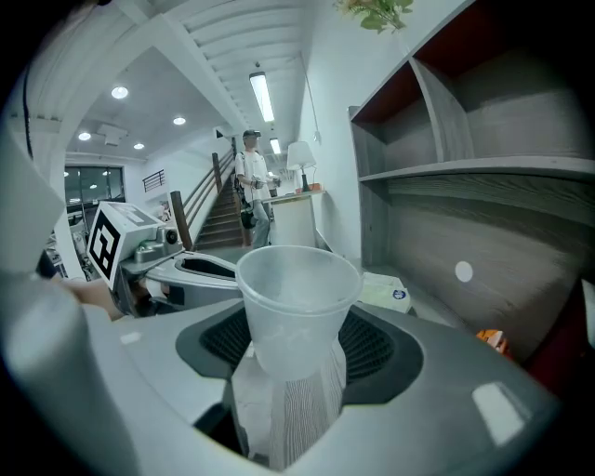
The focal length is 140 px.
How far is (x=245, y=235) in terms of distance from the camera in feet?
8.450

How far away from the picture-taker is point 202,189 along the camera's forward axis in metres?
3.153

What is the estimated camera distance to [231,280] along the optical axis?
0.416 ft

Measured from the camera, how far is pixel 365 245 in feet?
1.682

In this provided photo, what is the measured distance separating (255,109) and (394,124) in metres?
3.011

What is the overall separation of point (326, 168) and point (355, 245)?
81.4cm

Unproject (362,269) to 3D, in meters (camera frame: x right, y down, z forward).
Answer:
(0.256, 0.140, 0.525)

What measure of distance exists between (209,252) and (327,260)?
9.778 ft

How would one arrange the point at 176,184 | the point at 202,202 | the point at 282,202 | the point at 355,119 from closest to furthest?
the point at 355,119, the point at 282,202, the point at 176,184, the point at 202,202

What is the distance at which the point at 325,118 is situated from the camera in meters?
0.985

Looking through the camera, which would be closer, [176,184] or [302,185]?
[302,185]

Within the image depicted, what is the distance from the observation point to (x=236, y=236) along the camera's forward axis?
2.872 m

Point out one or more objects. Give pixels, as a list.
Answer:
- clear plastic cup [297,297]
- person [248,177]

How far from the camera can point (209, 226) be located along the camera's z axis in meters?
3.065

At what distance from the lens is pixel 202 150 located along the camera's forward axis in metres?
3.141

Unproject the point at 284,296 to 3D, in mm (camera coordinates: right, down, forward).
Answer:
(-10, 48, 103)

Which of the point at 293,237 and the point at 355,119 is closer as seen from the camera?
the point at 355,119

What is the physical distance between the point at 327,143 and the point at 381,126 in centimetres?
83.0
